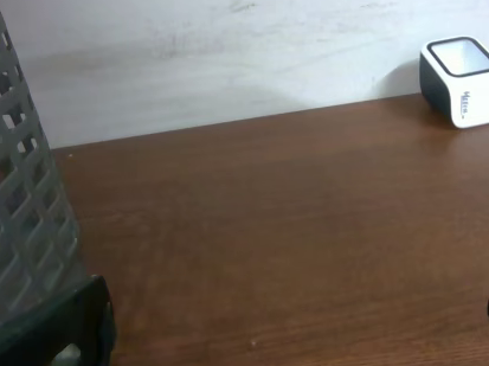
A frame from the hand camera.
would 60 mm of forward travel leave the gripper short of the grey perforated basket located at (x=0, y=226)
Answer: Yes
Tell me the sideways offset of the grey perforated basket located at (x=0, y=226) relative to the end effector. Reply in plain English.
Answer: To line the gripper up with the grey perforated basket located at (x=0, y=226), it needs to move 19.7 cm to the left.
